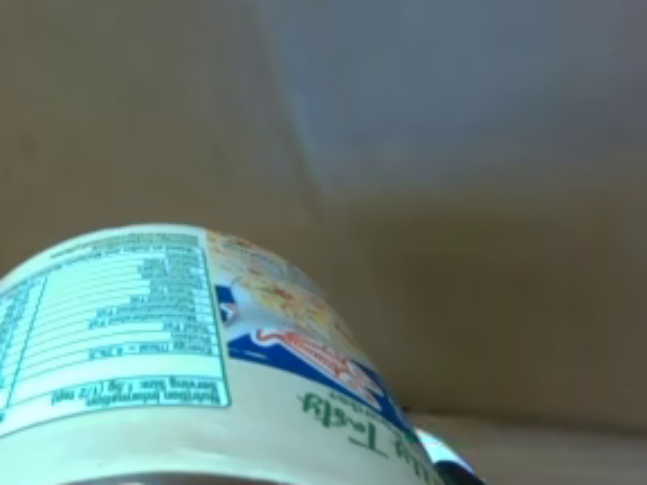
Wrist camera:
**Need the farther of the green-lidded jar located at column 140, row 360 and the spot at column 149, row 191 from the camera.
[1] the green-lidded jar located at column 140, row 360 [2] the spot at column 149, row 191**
[2] the spot at column 149, row 191

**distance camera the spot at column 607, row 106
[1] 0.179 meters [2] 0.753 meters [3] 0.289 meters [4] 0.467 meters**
[1] 0.179 meters

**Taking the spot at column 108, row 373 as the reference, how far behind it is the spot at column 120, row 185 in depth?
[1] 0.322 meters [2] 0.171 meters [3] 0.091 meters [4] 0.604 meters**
[2] 0.171 meters

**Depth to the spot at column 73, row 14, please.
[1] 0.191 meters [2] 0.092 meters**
[1] 0.191 meters

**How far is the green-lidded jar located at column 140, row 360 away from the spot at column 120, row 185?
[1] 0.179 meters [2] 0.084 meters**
[1] 0.179 meters

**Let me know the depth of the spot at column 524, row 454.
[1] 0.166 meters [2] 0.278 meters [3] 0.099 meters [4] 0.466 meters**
[2] 0.278 meters

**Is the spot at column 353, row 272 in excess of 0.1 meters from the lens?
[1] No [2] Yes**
[2] Yes

